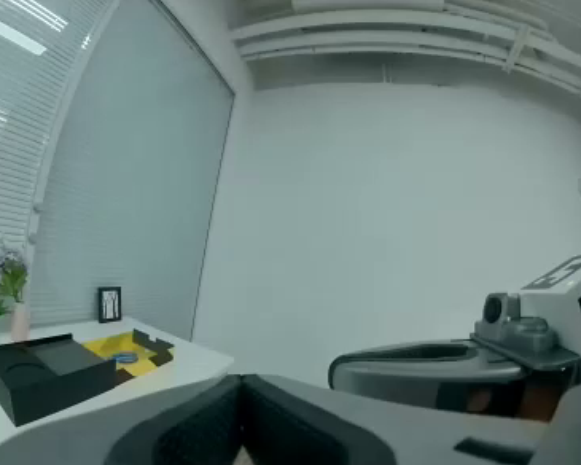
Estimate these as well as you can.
what depth is the point at <406, 89> at
Answer in a sentence.

From the viewpoint of this photo, the point at <406, 89> is 1.73m away.

Are the camera and the point at <320, 62> more than 4m apart?

Nope

From where this photo was taken, how far away is the point at <145, 75>? Tell me briefly.

The scene depth at the point at <145, 75> is 0.95m.

camera to the point at <110, 414> distance pls
Answer in a sentence.

In camera coordinates, the point at <110, 414> has a depth of 0.05m.

Find the real distance, not the image one, between the point at <110, 414> and the point at <406, 89>. Answer in a sentence.

The distance from the point at <110, 414> to the point at <406, 89> is 2.26m.

From the camera, how far is the point at <199, 142>? Answer in a sentence.

Along the camera's viewing axis, the point at <199, 142> is 1.43m out.

Distance of the point at <145, 75> relative to the point at <199, 142>? Tell me briefly.

The point at <199, 142> and the point at <145, 75> are 0.54m apart.

